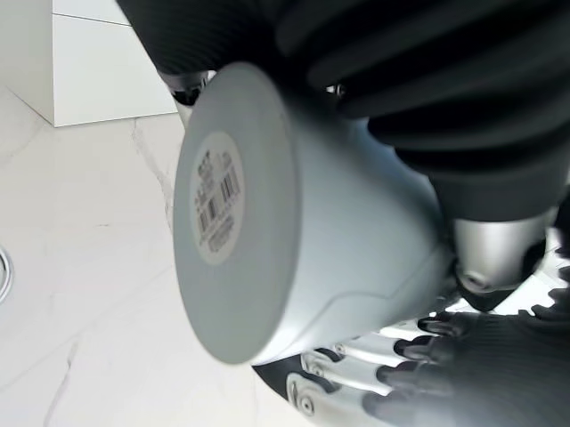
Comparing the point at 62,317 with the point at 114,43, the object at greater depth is the point at 114,43.
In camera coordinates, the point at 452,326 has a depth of 0.108 meters.
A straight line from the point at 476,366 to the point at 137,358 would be 0.489 meters long.
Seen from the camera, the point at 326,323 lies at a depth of 0.074 meters.
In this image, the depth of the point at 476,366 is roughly 0.091 meters.
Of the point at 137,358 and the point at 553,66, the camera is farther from the point at 137,358.
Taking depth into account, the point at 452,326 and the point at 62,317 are 0.515 meters apart.
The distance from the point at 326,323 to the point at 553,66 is 0.066 meters.
